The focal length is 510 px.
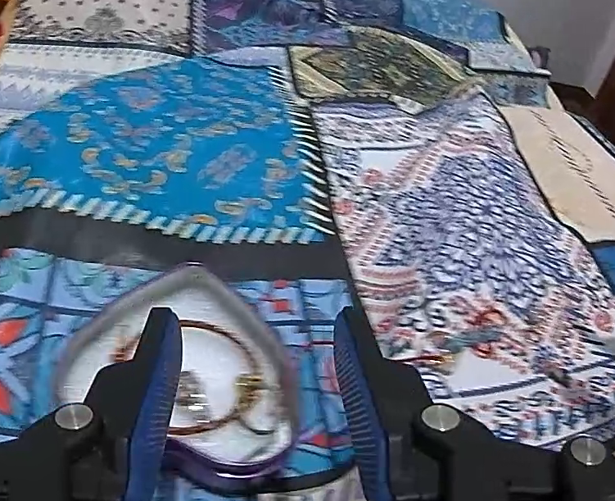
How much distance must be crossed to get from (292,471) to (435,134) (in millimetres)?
279

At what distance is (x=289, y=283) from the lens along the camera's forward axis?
0.279 metres

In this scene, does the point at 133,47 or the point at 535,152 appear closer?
the point at 535,152

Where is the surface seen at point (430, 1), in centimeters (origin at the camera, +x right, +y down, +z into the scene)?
(21.3, -40.5, 74.7)

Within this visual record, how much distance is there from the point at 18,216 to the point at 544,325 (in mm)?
293

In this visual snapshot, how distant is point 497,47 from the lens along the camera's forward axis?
0.726 meters

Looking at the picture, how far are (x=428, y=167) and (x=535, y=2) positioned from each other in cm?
183.1

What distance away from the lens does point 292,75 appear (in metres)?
0.477

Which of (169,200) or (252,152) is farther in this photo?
(252,152)

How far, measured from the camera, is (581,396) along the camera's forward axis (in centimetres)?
20.7

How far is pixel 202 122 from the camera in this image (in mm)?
351

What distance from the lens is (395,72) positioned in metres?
0.525

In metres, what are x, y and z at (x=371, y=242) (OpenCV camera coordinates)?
(0.040, -0.005, 0.311)

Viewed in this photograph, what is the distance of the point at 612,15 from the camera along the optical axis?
1816mm

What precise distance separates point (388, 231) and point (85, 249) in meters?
0.181

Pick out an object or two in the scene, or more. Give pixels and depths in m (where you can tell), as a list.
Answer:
- patchwork bedspread (142, 150): 0.315 m
- thin red-and-gold bangle (233, 371)

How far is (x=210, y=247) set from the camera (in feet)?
0.938

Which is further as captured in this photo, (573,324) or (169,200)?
(169,200)
